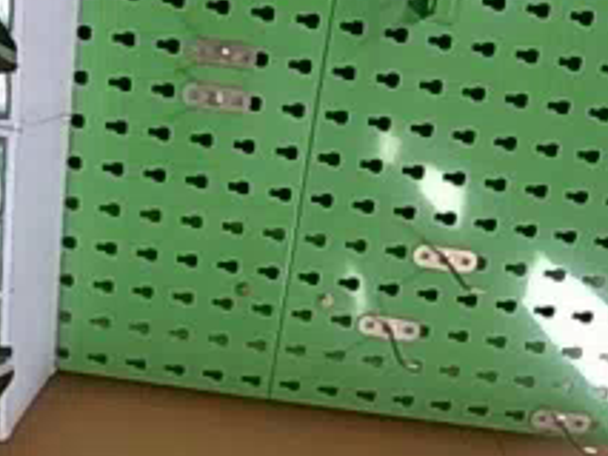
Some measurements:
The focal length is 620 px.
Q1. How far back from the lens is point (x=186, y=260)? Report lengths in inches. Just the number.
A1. 36.1

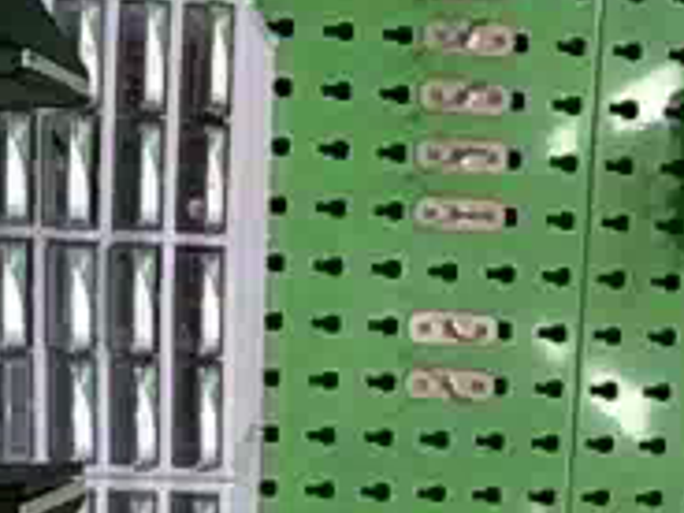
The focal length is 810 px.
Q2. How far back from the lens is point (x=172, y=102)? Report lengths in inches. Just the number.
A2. 25.5

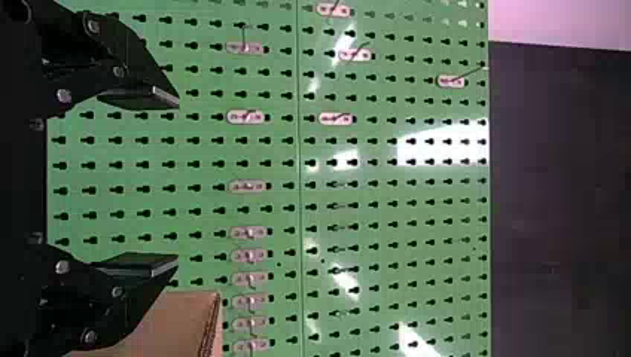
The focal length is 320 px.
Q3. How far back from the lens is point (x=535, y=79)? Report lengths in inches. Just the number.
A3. 43.1

